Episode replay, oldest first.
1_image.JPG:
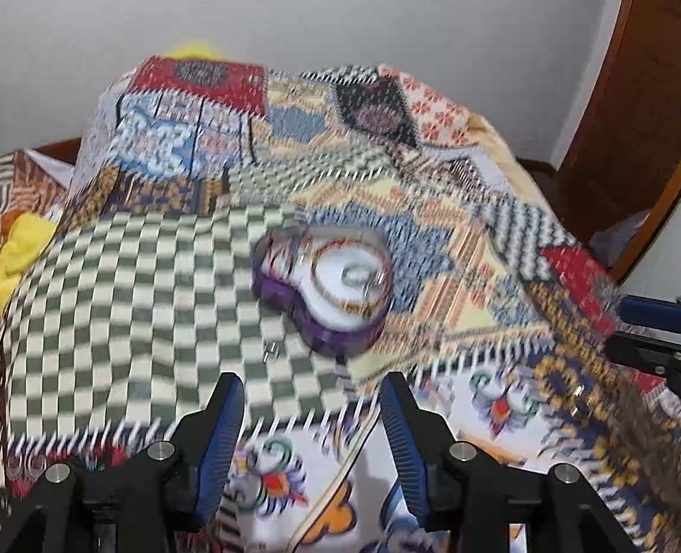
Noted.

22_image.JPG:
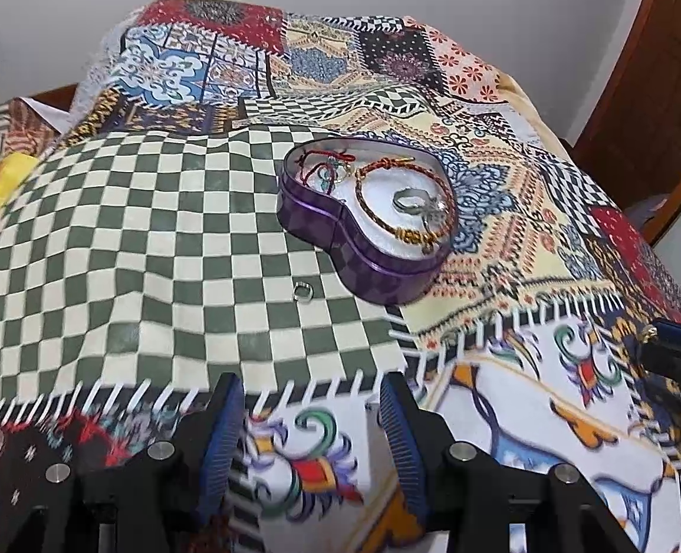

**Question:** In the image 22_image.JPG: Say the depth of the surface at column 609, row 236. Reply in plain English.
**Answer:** The surface at column 609, row 236 sits about 0.287 m away.

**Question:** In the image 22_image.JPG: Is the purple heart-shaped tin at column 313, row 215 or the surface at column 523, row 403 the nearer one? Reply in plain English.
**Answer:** The surface at column 523, row 403 is in front.

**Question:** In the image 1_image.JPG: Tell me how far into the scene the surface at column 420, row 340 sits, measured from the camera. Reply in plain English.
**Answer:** I'd estimate 0.227 m.

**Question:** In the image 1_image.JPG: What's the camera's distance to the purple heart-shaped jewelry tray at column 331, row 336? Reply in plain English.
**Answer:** About 0.219 m.

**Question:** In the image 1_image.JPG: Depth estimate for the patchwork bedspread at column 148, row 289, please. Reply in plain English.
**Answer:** 0.229 m.

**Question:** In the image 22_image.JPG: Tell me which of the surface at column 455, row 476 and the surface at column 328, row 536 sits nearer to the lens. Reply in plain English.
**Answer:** The surface at column 455, row 476 sits closer.

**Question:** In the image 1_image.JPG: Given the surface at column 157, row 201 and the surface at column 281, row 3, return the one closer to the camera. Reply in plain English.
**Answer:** The surface at column 157, row 201 sits closer.

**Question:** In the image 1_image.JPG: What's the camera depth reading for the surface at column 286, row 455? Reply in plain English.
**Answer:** Its depth is about 0.178 m.

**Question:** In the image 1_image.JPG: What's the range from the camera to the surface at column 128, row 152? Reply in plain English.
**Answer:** Somewhere near 0.371 m.

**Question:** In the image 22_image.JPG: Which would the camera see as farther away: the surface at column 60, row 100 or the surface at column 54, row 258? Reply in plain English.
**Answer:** The surface at column 60, row 100 sits farther back.

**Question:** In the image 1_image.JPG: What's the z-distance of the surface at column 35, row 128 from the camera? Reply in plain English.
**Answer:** The surface at column 35, row 128 sits about 0.988 m away.

